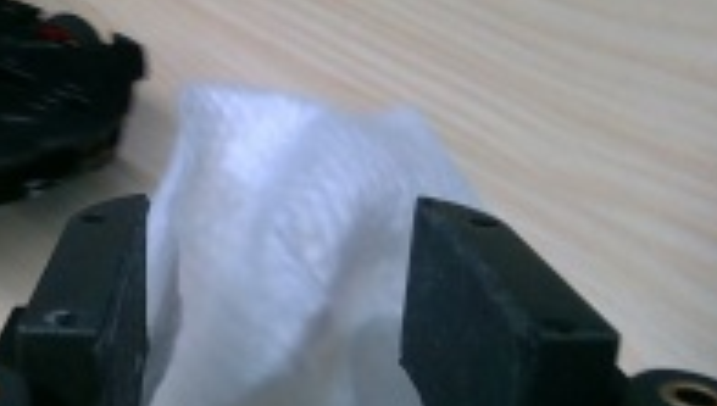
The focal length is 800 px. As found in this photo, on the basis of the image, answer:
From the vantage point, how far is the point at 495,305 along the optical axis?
0.261 feet

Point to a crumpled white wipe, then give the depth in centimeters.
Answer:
(287,367), 15.2 centimeters

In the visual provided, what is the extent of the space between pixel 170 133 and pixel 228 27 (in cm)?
4.5

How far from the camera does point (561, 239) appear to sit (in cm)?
18.8

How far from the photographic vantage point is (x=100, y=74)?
17.4 centimetres

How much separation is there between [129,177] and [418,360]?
0.117 meters

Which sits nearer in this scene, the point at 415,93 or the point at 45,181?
the point at 45,181

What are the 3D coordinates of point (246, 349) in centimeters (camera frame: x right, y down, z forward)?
(-2.2, 2.9, 15.7)

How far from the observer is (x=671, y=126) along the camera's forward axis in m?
0.212

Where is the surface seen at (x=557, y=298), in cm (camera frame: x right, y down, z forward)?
(1.8, 0.9, 7.9)

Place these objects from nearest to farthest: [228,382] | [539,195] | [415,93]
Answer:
[228,382], [539,195], [415,93]

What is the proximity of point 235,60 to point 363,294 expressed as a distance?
87 mm

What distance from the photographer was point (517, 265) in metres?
0.086

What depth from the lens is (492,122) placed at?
211 millimetres

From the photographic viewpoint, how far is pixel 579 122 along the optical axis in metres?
0.212

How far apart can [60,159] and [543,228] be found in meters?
0.108

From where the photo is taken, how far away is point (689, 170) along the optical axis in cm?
20.4

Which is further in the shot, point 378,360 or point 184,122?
point 184,122
